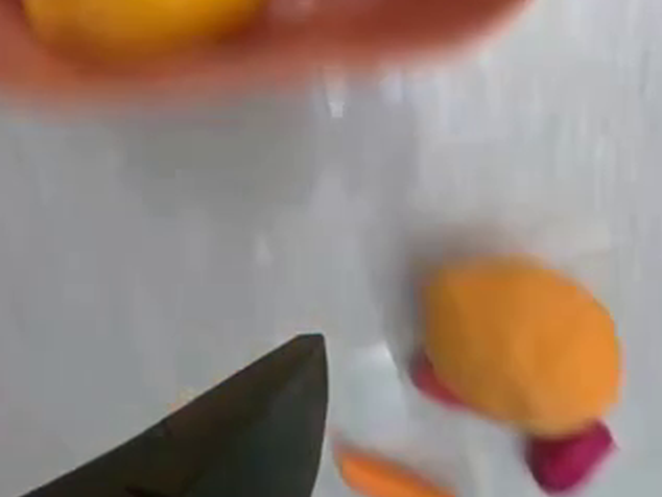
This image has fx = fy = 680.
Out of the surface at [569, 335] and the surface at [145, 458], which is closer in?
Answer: the surface at [145, 458]
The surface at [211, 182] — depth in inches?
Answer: roughly 9.1 in
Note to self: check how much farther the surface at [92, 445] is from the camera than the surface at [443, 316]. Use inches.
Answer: roughly 1.4 in
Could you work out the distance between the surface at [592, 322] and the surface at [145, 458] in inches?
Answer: roughly 7.0 in
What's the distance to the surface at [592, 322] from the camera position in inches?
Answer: roughly 8.4 in
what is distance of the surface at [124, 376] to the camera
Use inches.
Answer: roughly 9.5 in
